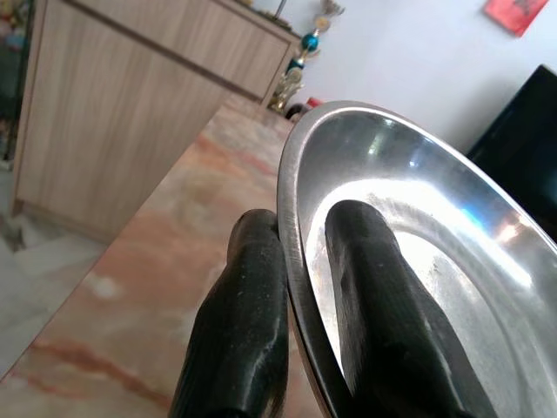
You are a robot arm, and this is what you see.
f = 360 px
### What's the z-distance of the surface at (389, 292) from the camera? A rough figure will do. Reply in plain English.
Maybe 6 centimetres.

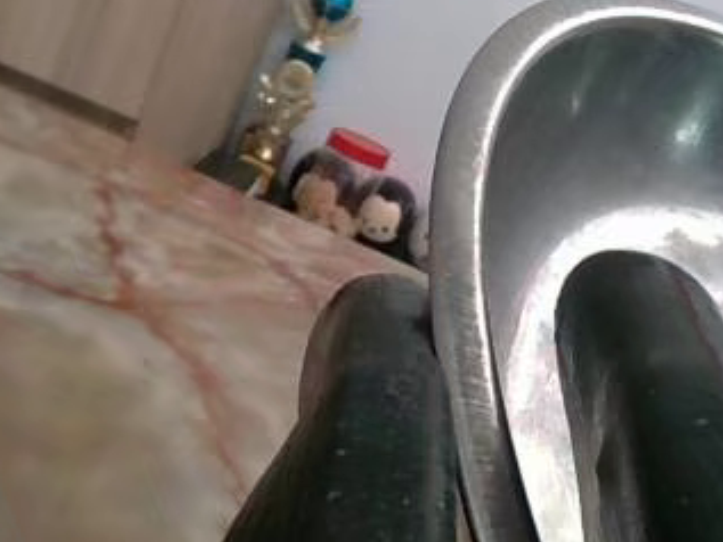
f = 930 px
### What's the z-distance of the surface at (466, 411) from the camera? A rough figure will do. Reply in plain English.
Maybe 8 centimetres.

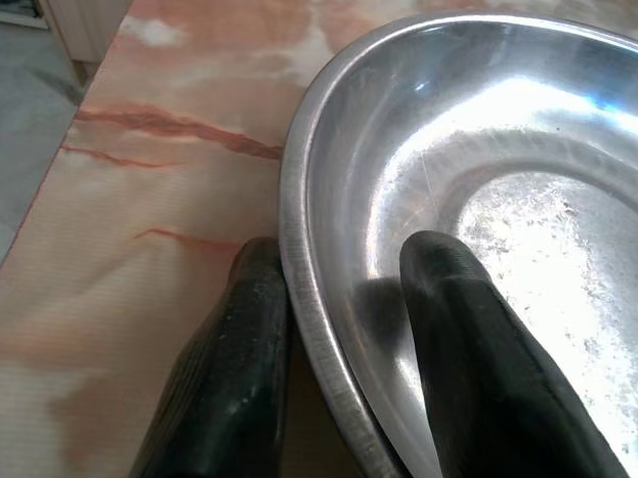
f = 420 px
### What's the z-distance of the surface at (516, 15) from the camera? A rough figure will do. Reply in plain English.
Maybe 15 centimetres.

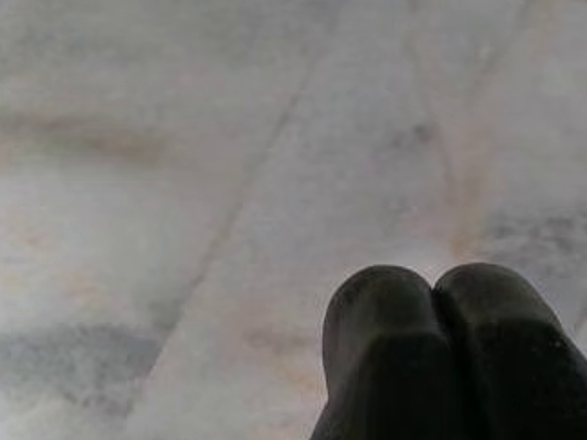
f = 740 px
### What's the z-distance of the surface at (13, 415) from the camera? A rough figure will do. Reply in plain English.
Maybe 68 centimetres.

